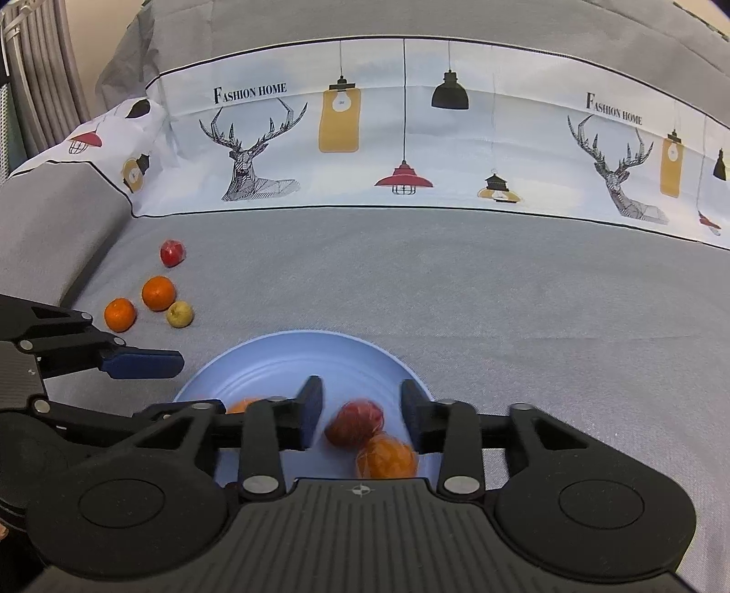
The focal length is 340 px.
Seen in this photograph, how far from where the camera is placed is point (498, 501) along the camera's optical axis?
0.051 meters

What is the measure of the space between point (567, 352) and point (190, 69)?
68.6cm

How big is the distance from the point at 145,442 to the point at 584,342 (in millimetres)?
329

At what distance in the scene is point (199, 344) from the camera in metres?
0.297

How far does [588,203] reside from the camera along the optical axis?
0.428 metres

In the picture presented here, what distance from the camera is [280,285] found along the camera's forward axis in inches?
13.59

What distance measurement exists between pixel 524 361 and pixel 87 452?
29.7cm

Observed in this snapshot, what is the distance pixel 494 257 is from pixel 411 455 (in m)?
0.248

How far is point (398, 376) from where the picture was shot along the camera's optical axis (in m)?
0.244

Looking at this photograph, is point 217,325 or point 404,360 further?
point 217,325

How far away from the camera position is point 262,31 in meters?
0.402

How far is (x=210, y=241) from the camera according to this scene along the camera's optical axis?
1.343 ft

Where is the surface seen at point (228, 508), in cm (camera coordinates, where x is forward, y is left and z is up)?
(5.0, 2.4, -3.7)

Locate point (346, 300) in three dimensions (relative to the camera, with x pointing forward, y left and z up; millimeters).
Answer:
(324, 14, 5)

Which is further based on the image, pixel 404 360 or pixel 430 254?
pixel 430 254

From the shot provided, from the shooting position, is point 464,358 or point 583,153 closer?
point 464,358

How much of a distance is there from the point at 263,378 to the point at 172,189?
0.448m

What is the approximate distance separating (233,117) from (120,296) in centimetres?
35.2

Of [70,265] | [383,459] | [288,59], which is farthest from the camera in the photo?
[288,59]

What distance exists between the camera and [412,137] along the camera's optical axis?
1.551 ft

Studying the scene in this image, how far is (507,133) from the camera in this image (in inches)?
17.78

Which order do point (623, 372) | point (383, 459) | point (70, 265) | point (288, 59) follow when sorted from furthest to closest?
point (288, 59), point (70, 265), point (623, 372), point (383, 459)

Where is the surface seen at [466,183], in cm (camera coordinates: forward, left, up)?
(46.5, -15.5, 18.1)
